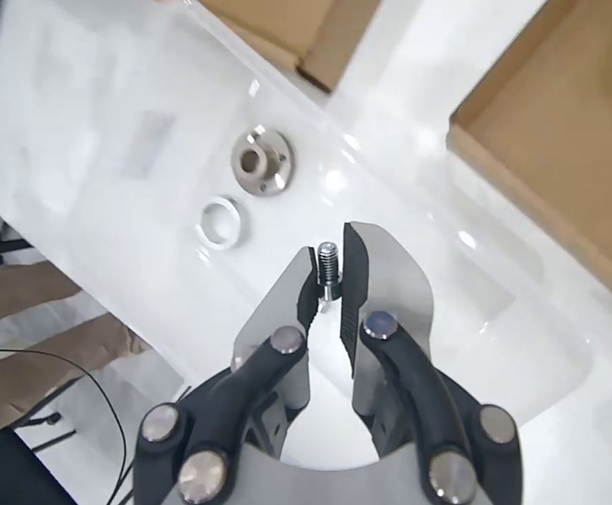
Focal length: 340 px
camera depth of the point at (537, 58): 7.6 in
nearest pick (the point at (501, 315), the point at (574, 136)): The point at (574, 136)
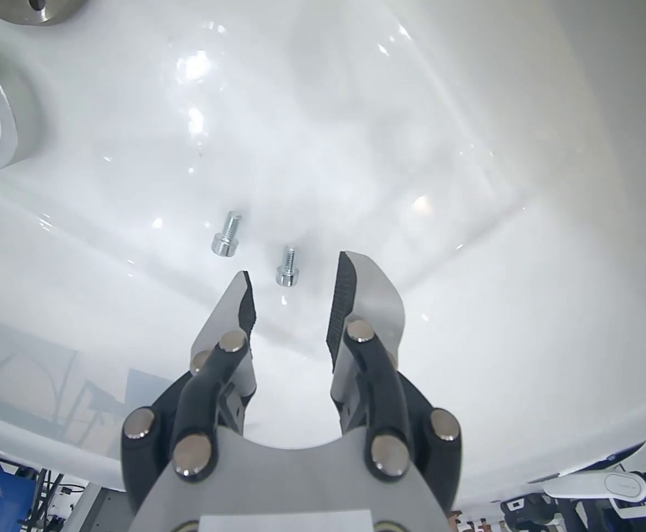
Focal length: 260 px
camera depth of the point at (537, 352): 8.9 in
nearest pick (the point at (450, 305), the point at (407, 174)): The point at (407, 174)
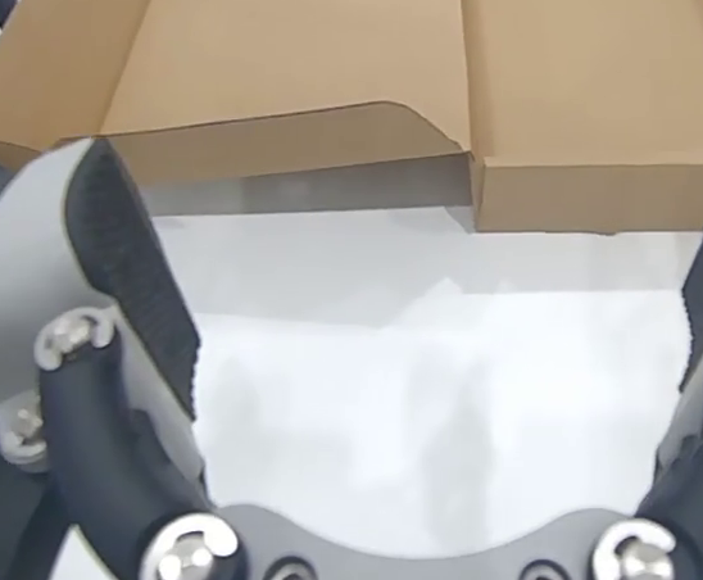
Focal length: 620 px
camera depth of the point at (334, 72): 12.6 in
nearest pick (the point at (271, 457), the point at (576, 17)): The point at (271, 457)
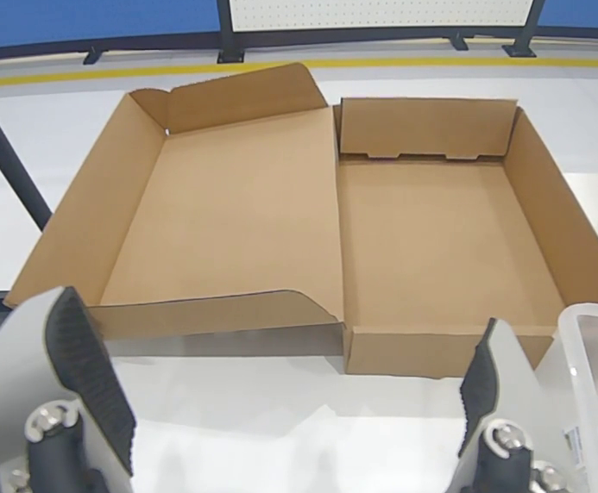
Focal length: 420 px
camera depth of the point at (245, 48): 76.2 in
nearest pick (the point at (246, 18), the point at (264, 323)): The point at (264, 323)
